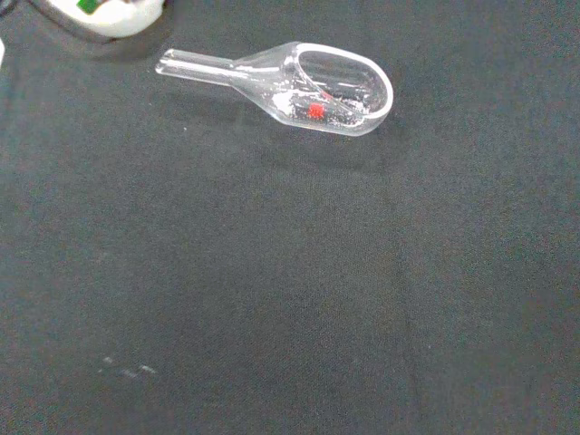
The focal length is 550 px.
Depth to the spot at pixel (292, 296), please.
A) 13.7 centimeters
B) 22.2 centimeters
B)
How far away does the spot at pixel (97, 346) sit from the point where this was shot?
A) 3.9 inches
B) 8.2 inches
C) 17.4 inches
B)
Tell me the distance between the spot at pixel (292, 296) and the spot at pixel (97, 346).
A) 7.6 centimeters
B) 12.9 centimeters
A)
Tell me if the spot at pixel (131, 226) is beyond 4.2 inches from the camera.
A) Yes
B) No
A)
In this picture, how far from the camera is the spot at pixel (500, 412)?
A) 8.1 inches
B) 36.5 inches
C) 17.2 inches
A)
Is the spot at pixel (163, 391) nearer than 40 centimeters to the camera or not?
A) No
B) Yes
B)
